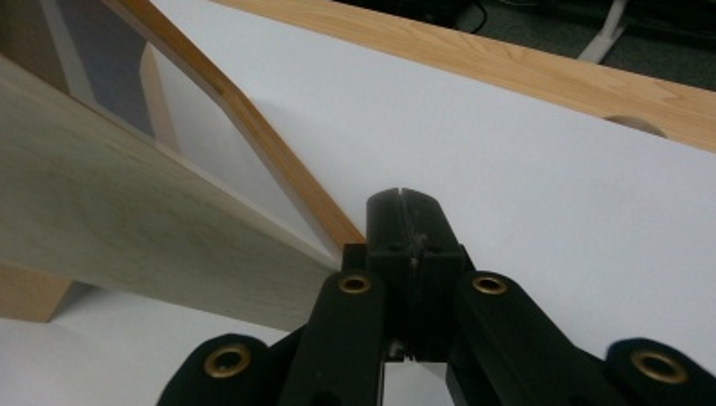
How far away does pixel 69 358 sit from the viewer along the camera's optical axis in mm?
198

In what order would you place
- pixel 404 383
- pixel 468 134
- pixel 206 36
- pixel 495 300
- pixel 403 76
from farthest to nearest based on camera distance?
pixel 206 36 > pixel 403 76 > pixel 468 134 > pixel 404 383 > pixel 495 300

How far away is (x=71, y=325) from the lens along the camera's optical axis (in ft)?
0.69

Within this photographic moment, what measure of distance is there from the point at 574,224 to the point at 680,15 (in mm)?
1679

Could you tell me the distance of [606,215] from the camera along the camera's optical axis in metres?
0.22

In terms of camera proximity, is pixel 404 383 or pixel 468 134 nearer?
pixel 404 383

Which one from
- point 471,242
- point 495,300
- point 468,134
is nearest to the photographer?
point 495,300

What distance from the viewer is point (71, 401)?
18.4cm

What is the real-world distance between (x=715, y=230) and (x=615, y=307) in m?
0.08

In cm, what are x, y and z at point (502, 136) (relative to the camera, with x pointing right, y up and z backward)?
(10.0, 4.6, -27.0)

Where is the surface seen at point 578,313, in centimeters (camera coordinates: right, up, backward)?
(10.6, -5.3, -18.6)

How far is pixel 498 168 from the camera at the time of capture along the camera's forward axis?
0.25 m

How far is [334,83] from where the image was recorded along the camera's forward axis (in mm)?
330

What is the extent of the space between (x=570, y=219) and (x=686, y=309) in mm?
66

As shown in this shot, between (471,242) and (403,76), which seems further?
(403,76)

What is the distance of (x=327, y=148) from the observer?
0.916 feet

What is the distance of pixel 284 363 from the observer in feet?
0.21

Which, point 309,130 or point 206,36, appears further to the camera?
point 206,36

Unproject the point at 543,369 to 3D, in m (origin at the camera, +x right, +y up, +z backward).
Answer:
(0.026, -0.023, -0.053)

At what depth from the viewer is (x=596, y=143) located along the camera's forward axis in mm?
257

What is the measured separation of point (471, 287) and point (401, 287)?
0.02 meters

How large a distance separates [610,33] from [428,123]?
143.1cm

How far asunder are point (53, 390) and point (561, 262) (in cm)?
26.3
